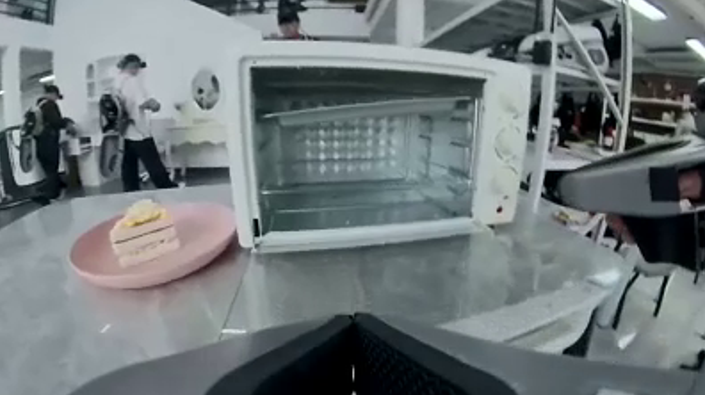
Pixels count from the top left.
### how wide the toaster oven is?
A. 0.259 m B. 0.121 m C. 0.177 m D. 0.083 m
A. 0.259 m

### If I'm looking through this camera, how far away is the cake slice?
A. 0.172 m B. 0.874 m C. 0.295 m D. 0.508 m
C. 0.295 m

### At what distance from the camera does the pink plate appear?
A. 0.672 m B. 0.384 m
B. 0.384 m

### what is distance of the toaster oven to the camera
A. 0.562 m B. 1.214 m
A. 0.562 m

